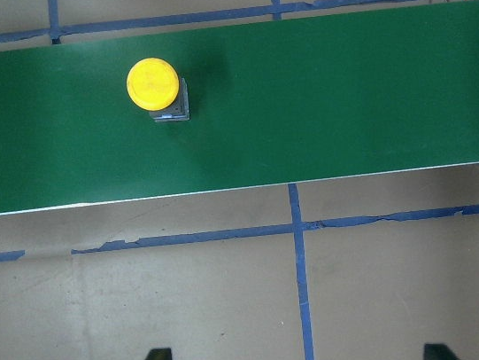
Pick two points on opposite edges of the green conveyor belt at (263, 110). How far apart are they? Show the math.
Real size: about 14.8 cm
Edge pixels: (254, 24), (271, 183)
Apparent size = sqrt((271 - 254)^2 + (183 - 24)^2) = 160 px
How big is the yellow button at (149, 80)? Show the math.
Real size: about 3.9 cm
Edge pixels: (134, 65), (171, 102)
Apparent size = sqrt((171 - 134)^2 + (102 - 65)^2) = 52 px
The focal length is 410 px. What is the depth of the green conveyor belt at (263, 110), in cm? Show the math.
Depth = focal length * real size / apparent size = 410 * 14.8 / 160 = 37.9 cm
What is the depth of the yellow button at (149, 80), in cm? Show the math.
Depth = focal length * real size / apparent size = 410 * 3.9 / 52 = 30.8 cm
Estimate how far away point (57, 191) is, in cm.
38.0
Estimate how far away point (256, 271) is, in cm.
45.5
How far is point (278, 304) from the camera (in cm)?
45.6
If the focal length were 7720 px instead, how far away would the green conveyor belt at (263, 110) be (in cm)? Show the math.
Depth = focal length * real size / apparent size = 7720 * 14.8 / 160 = 714.1 cm
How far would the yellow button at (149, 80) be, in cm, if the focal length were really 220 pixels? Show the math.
Depth = focal length * real size / apparent size = 220 * 3.9 / 52 = 16.5 cm
